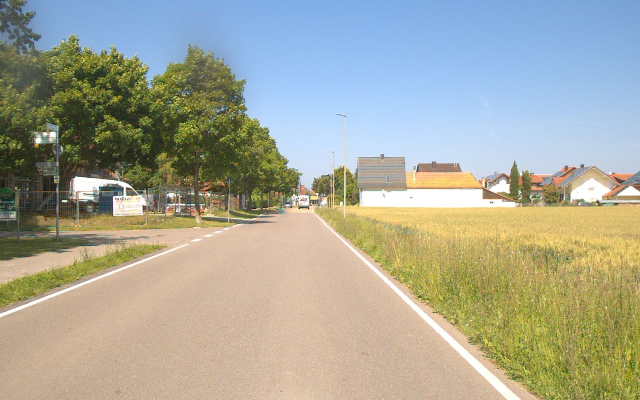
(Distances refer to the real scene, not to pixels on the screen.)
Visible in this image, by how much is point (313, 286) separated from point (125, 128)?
24.5 metres

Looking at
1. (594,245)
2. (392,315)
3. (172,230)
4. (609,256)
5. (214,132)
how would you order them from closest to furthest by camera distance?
(392,315), (609,256), (594,245), (172,230), (214,132)

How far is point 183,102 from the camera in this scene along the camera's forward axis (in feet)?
118

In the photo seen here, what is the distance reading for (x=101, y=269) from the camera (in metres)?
12.6

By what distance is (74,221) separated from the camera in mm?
32708

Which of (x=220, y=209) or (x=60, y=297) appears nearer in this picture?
(x=60, y=297)

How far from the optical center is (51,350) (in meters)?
5.91

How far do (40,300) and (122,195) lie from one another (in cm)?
2926

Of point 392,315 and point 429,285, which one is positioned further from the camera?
point 429,285

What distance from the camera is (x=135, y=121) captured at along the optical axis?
36.6 meters

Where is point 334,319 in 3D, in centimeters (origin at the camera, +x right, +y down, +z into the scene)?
(19, 151, 782)

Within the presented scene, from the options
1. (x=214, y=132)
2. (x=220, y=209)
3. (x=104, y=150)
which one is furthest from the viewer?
(x=220, y=209)

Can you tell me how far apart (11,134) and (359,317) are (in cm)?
3200

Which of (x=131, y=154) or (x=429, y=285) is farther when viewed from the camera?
(x=131, y=154)

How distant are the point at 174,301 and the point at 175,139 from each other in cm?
2764

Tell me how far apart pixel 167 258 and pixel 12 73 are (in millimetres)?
22162

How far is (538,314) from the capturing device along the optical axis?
6.43 meters

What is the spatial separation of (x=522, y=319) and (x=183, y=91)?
35.6m

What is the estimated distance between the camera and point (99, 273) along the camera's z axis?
39.7ft

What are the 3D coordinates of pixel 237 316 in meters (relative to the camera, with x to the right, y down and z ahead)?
(-1.09, 1.47, 7.82)

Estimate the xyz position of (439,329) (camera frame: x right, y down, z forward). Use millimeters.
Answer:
(1450, 1499, 7159)

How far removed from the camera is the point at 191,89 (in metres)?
36.5

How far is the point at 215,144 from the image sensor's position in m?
36.8
